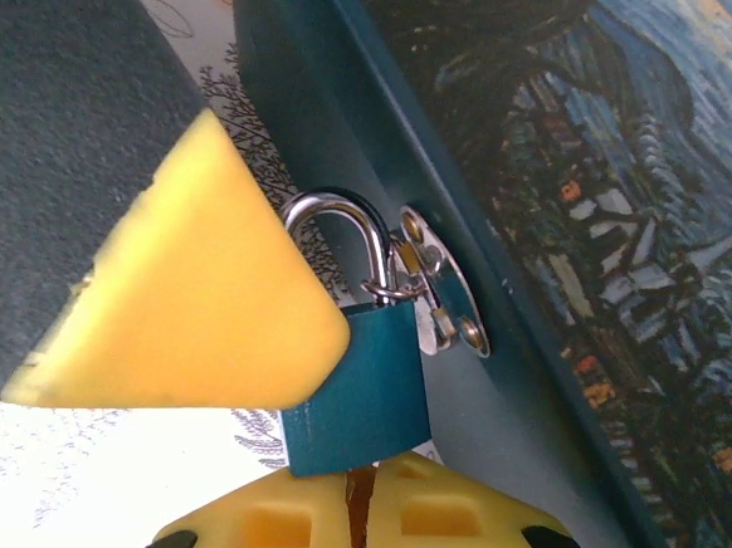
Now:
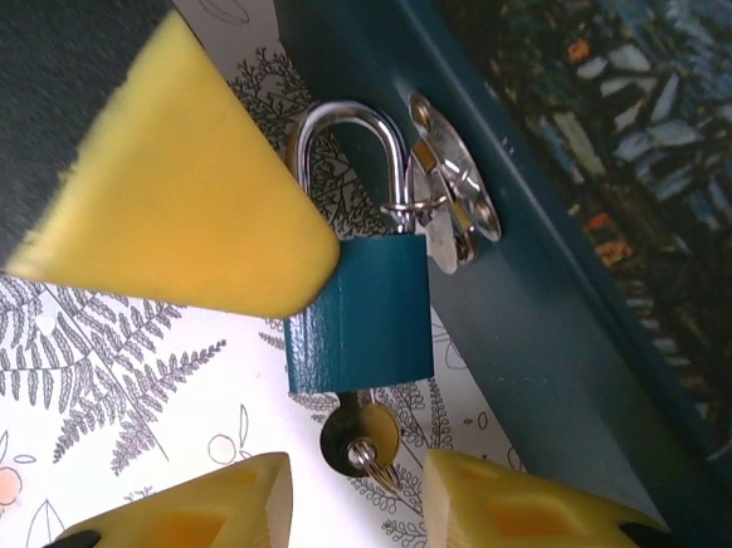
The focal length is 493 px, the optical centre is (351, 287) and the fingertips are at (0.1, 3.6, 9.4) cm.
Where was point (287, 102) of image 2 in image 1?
[234, 127]
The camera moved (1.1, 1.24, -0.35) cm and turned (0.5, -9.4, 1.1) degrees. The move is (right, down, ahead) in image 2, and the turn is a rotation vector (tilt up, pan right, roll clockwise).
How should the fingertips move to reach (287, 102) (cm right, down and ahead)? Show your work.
Match in image 1: (234, 127)
Lens distortion: small
Corrected for the turn = (234, 127) rotated by (-0.5, 9.4, -1.1) degrees = (314, 137)
Shift in y = 137 - 102 = 35 px
Pixels from centre = 137 - 287 = -150 px
Depth = (focal length × move down - pixels from centre × move ahead) / shift = (493 × 1.24 - (-150) × (-0.35)) / 35 = (611.32 - 52.5) / 35 = 558.82 / 35 = 16.0 cm
Right of the camera = (x - centre x) × depth / focal length = (287 - 351) × 16.0 / 493 = -2.1 cm
Down from the camera = (y - centre y) × depth / focal length = (102 - 287) × 16.0 / 493 = -6.0 cm
Offset = (right, down, depth) - fingertips = (-2.1, -6.0, 16.0) - (0.1, 3.6, 9.4) = (-2.2, -9.6, 6.6) cm
Would the fingertips close on that exact spot? no
